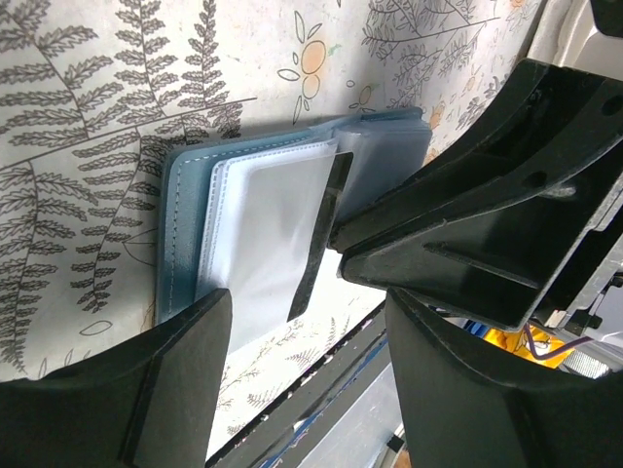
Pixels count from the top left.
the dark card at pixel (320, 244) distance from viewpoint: 0.183 metres
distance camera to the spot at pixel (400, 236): 0.161 metres
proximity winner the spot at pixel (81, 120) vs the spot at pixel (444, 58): The spot at pixel (81, 120)
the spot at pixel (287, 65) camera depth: 0.135 metres
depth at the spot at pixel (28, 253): 0.096 metres
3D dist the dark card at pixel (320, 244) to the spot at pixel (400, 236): 0.038 metres
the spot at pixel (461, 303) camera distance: 0.177 metres
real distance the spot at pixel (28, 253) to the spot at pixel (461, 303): 0.155 metres
